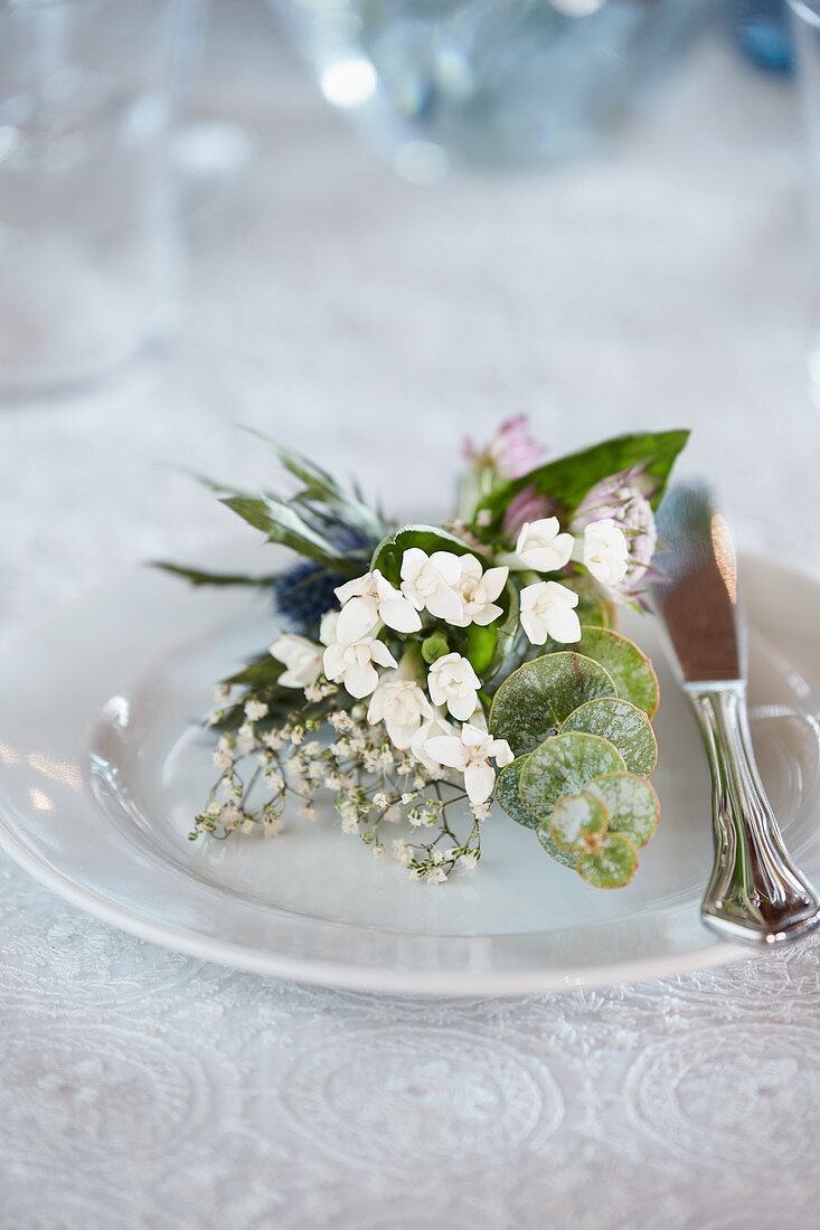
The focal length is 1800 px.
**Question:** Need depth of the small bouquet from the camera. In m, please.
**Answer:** 0.367 m.

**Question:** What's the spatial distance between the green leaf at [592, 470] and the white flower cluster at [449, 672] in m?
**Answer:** 0.072 m.

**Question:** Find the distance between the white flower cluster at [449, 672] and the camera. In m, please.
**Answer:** 0.368 m.

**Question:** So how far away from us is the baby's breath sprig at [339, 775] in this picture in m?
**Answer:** 0.383 m.

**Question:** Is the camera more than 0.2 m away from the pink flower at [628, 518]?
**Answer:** Yes.

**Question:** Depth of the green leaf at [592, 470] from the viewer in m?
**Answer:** 0.413 m.

